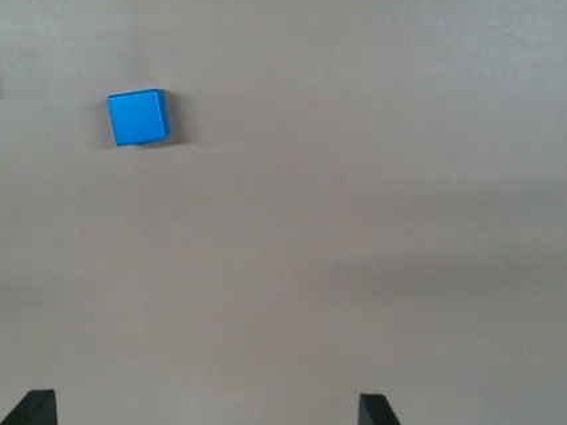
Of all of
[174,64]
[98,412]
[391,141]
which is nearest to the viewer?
[174,64]

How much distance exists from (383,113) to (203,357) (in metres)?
0.350

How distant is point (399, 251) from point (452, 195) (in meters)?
0.085

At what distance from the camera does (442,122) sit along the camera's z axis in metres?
0.569

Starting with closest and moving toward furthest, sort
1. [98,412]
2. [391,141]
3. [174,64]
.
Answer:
[174,64] → [391,141] → [98,412]

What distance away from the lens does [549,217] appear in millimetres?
603

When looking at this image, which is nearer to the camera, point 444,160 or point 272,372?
point 444,160

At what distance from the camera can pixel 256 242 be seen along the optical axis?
58.4cm

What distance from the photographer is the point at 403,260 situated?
1.976ft

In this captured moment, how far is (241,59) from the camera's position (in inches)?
21.13

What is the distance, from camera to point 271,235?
58.3 cm

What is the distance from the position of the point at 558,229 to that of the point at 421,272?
16.2 cm

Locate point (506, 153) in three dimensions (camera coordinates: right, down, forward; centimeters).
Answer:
(24.4, -6.5, 58.2)

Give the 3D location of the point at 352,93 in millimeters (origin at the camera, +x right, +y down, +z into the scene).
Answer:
(72, -126, 554)

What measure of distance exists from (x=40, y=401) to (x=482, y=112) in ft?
1.774

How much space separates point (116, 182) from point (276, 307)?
0.233 meters

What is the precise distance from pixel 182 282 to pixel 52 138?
0.214m

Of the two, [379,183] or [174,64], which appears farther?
[379,183]

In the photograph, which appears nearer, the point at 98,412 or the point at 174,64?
the point at 174,64

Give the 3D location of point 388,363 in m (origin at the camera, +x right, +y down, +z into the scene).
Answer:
(0.127, 0.183, 0.632)

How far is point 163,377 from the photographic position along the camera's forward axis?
0.614 meters

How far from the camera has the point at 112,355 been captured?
602 mm

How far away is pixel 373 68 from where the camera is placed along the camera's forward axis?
1.804 feet
